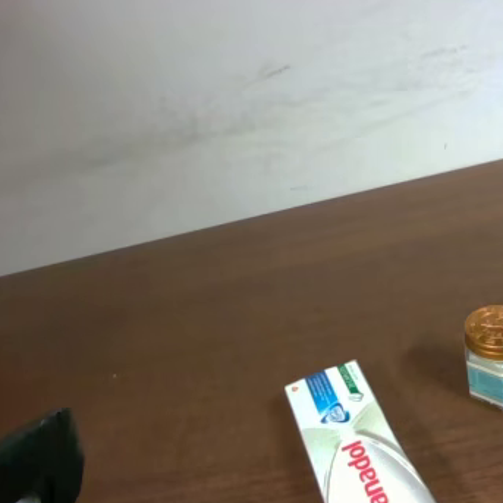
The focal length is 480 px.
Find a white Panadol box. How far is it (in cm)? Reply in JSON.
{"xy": [374, 490], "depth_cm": 23.4}
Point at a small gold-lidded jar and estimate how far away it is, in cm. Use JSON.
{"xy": [497, 326], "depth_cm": 27.7}
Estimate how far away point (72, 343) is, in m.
0.481
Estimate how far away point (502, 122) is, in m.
0.587
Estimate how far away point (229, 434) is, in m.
0.328
